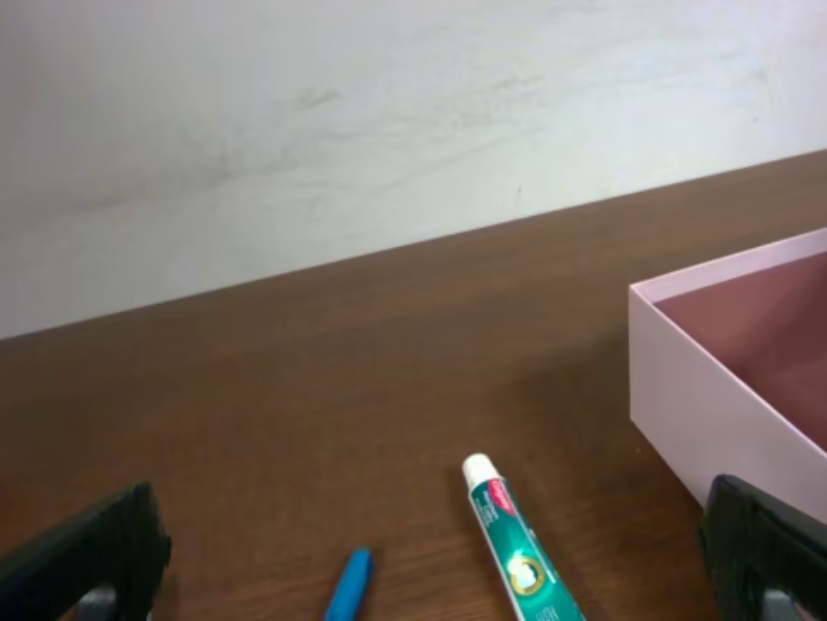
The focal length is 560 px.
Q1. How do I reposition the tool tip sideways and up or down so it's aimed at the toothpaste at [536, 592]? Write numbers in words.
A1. right: four centimetres, down: fourteen centimetres

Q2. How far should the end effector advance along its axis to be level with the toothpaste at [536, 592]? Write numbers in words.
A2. nine centimetres

